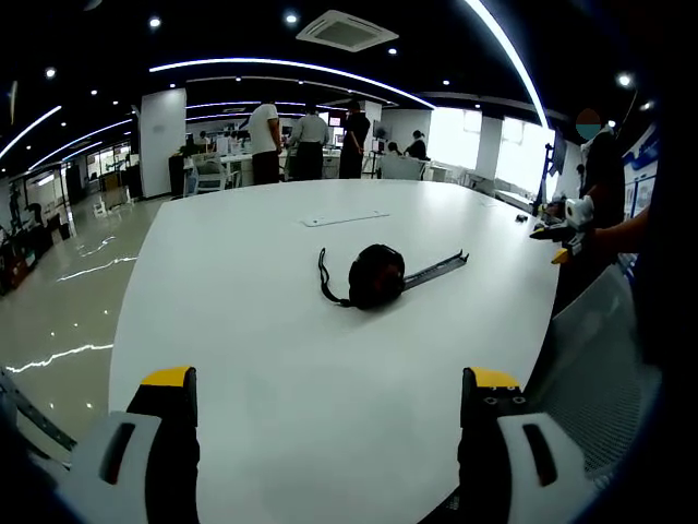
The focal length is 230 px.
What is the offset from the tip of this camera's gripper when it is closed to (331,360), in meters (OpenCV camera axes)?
(-0.012, 0.051, 0.135)

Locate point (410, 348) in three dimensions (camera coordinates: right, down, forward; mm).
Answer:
(92, 106, 271)

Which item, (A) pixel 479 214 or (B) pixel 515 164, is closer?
(A) pixel 479 214

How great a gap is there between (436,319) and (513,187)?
583.2 cm

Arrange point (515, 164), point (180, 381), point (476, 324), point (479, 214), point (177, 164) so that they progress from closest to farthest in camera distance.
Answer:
point (180, 381)
point (476, 324)
point (479, 214)
point (177, 164)
point (515, 164)

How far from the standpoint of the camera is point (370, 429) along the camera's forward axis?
0.584ft

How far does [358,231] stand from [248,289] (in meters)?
0.331

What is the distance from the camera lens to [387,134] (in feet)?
14.482

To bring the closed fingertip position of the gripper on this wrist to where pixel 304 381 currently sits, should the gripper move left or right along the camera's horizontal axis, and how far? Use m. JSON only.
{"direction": "left", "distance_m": 0.040}

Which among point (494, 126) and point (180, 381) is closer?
point (180, 381)

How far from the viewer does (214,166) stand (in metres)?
2.300

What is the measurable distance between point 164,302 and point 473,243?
769 millimetres

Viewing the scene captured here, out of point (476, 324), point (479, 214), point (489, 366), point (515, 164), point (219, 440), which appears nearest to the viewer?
point (219, 440)

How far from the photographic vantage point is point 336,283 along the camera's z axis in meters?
0.383

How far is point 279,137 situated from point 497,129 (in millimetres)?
5160

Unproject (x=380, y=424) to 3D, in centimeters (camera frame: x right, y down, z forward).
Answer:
(4.0, 15.4, 18.3)

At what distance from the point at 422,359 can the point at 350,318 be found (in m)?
0.114

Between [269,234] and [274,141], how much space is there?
2470 millimetres

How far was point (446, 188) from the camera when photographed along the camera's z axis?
5.134 ft

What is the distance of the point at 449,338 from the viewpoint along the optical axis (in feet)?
0.936

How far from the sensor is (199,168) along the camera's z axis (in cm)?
232.8

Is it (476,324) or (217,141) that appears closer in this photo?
(476,324)

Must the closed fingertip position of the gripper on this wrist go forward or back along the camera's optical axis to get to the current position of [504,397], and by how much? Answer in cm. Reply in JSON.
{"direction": "back", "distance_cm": 5.1}

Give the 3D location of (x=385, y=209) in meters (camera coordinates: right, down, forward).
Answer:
(0.170, -0.207, 0.808)

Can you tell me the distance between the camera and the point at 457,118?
4666 mm

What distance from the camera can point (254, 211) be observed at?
68.3cm

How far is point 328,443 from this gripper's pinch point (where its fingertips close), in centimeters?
11.5
